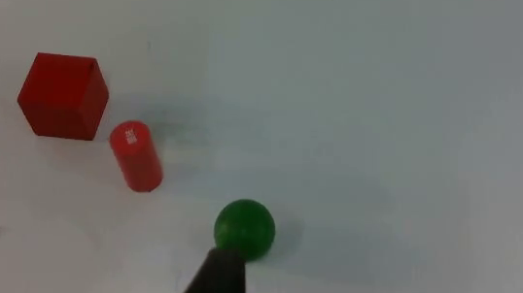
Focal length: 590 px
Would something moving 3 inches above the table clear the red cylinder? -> yep
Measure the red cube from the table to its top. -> roughly 2.1 inches
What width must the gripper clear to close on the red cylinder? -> roughly 1.1 inches
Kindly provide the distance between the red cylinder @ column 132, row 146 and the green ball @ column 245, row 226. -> roughly 3.8 inches
